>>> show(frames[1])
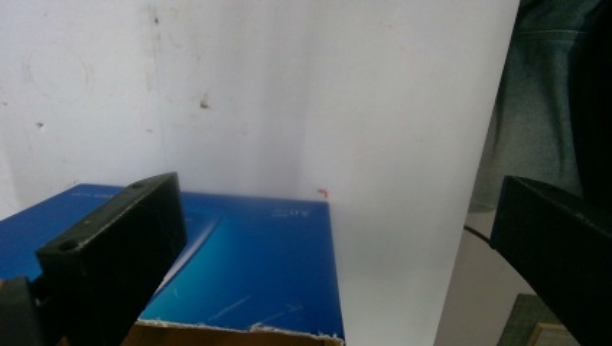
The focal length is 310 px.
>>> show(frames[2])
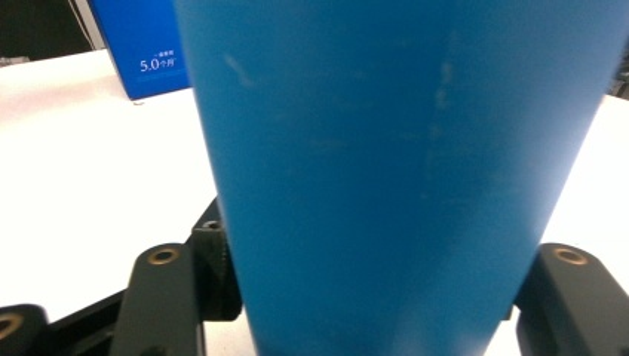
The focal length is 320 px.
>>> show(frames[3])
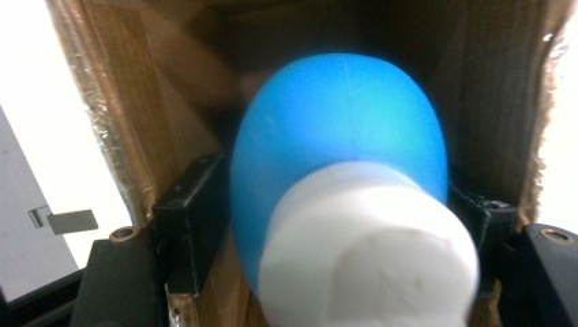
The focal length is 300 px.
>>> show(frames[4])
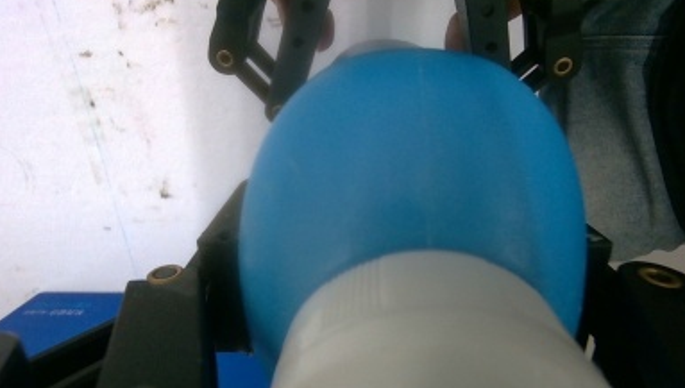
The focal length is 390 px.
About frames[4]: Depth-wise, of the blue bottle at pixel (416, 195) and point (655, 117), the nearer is the blue bottle at pixel (416, 195).
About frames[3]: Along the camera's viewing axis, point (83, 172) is 26.1 centimetres out.
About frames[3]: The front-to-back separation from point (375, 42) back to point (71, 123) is 5.9 centimetres.
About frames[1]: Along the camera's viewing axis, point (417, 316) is 35.4 centimetres out.
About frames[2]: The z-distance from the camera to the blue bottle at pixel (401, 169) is 4.0 centimetres.
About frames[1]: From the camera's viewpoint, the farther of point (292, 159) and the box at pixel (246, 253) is point (292, 159).
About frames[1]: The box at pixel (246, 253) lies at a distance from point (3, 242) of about 15.9 centimetres.
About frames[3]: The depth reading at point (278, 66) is 21.2 centimetres.
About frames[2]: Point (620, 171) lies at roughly 21.5 centimetres from the camera.
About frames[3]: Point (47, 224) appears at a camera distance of 29.0 centimetres.
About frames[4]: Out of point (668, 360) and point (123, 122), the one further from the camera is point (123, 122).
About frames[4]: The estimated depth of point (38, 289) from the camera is 32.1 centimetres.
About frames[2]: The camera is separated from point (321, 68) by 3.4 centimetres.
